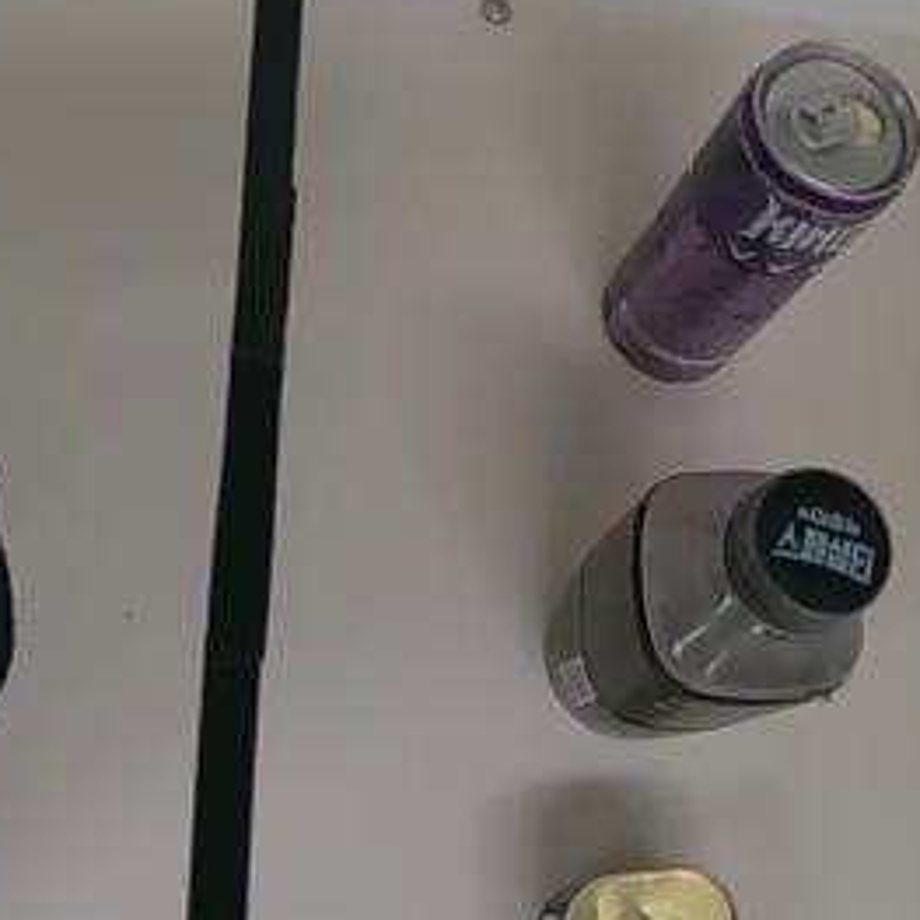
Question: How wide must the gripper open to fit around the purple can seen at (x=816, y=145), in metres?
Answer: Approx. 0.052 metres

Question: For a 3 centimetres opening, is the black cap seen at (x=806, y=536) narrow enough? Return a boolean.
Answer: False

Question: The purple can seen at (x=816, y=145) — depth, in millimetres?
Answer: Approx. 406 millimetres

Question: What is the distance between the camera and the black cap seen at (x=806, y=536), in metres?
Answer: Approx. 0.345 metres

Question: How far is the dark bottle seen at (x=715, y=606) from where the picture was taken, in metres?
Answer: Approx. 0.360 metres

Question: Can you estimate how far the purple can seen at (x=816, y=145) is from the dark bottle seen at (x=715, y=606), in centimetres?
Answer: Approx. 14.2 centimetres

